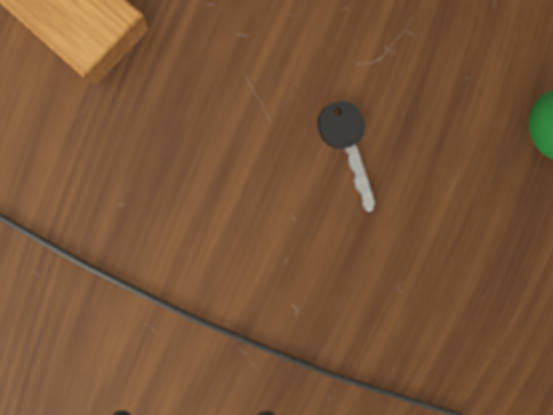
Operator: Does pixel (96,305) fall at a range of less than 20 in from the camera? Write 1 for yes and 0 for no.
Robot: 1
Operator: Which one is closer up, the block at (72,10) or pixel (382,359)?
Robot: The block at (72,10)
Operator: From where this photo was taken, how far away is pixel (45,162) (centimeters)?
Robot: ~20.2 cm
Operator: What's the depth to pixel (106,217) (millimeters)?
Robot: ~210 mm
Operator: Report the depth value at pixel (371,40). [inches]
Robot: ~8.7 in
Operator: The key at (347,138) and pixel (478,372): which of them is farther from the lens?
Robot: Pixel (478,372)
